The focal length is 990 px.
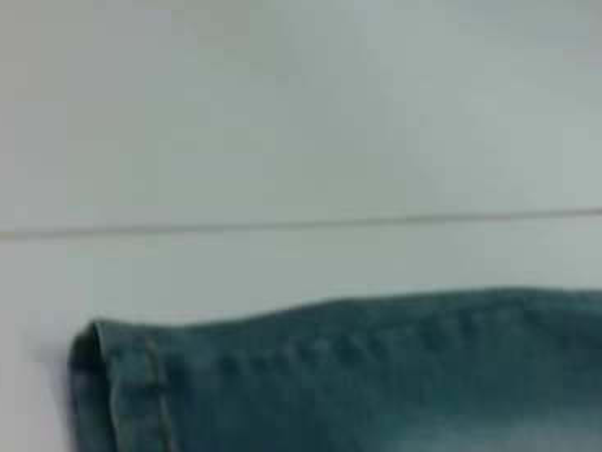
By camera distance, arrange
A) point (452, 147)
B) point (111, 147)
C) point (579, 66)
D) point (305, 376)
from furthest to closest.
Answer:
1. point (579, 66)
2. point (452, 147)
3. point (111, 147)
4. point (305, 376)

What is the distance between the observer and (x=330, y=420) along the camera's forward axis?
348 mm

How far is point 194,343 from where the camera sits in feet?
1.156

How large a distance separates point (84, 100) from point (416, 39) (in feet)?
0.968

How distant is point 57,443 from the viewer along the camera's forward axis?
30.5cm

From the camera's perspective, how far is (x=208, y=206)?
1.446ft

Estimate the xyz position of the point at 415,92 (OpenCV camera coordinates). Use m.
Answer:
(0.071, -0.084, 0.624)

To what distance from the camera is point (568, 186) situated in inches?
22.65

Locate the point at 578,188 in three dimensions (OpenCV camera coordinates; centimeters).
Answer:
(15.8, -2.1, 57.7)

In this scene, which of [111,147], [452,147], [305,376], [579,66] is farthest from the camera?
[579,66]

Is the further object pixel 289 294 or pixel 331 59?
pixel 331 59

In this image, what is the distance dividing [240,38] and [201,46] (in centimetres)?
3.5

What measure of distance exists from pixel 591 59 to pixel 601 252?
1.010 ft

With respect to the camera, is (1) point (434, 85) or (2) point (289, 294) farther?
(1) point (434, 85)

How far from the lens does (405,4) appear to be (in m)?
0.763

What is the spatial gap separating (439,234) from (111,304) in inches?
7.22

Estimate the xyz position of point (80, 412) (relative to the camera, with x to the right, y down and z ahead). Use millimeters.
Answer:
(-71, 60, 318)

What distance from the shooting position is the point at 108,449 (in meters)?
0.308

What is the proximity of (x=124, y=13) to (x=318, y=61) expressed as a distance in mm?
121

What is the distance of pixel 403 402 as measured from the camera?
0.368 m

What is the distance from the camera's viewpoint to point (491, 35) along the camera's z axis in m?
0.765

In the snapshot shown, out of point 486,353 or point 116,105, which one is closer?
point 486,353

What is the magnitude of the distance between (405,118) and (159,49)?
5.84 inches
